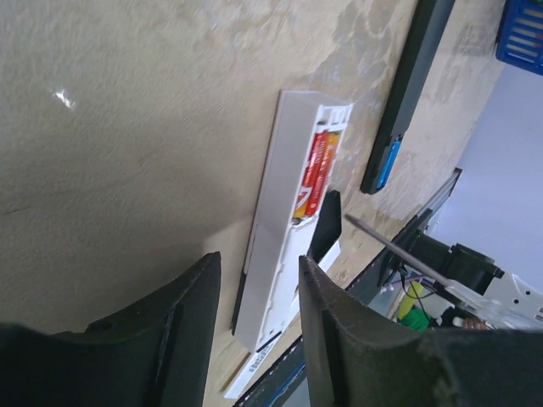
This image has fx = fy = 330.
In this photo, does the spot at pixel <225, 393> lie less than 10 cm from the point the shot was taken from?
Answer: No
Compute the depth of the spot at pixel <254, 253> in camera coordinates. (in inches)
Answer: ~6.9 in
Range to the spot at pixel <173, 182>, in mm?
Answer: ~118 mm
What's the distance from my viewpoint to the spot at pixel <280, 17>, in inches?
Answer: ~4.8 in
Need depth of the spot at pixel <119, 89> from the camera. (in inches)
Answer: ~3.5 in
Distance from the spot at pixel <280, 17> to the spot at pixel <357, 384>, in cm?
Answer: ~12.1 cm
